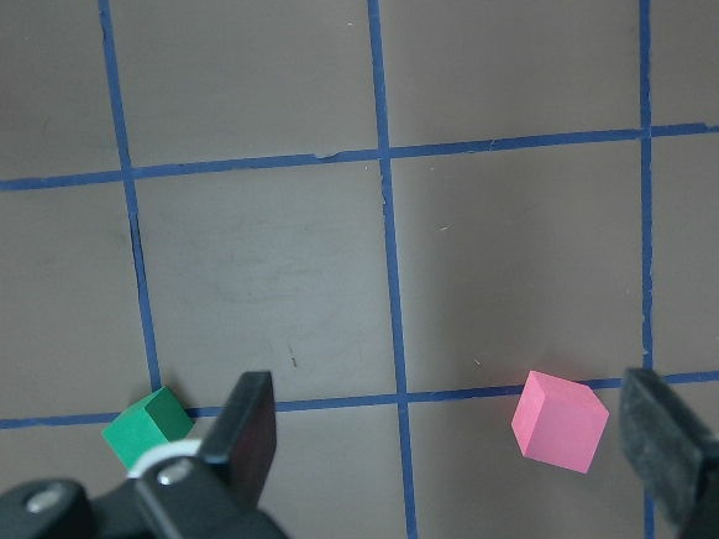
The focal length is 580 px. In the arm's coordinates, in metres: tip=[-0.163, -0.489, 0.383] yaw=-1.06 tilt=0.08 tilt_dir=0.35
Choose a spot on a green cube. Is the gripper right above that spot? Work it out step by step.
Green cube: at (155, 422)
Where the gripper would land: (422, 230)
Gap right in the picture ≈ -0.244 m
Gap up in the picture ≈ -0.163 m
Picture right, in the arm's axes = (cos(yaw), sin(yaw)) = (cos(-1.06), sin(-1.06)) = (0.489, -0.872)
Picture up, in the arm's axes = (-sin(yaw), cos(yaw)) = (0.872, 0.489)
Move = gap right · picture right + gap up · picture up = -0.244 · (0.489, -0.872) + (-0.163) · (0.872, 0.489) = (-0.261, 0.133) m
Target = tip + move = (-0.163, -0.489) + (-0.261, 0.133) = (-0.424, -0.356) m
Distance to move = √((-0.261)² + 0.133²) = 0.293 m
Lined up (within 0.02 m)? 0.293 ≥ 0.02, so no
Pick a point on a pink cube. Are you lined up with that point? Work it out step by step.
Pink cube: at (559, 422)
Where the gripper would land: (422, 230)
Gap right in the picture ≈ 0.113 m
Gap up in the picture ≈ -0.161 m
Picture right, in the arm's axes = (cos(yaw), sin(yaw)) = (cos(-1.06), sin(-1.06)) = (0.489, -0.872)
Picture up, in the arm's axes = (-sin(yaw), cos(yaw)) = (0.872, 0.489)
Move = gap right · picture right + gap up · picture up = 0.113 · (0.489, -0.872) + (-0.161) · (0.872, 0.489) = (-0.085, -0.177) m
Target = tip + move = (-0.163, -0.489) + (-0.085, -0.177) = (-0.248, -0.666) m
Distance to move = √((-0.085)² + (-0.177)²) = 0.196 m
Lined up (within 0.02 m)? 0.196 ≥ 0.02, so no
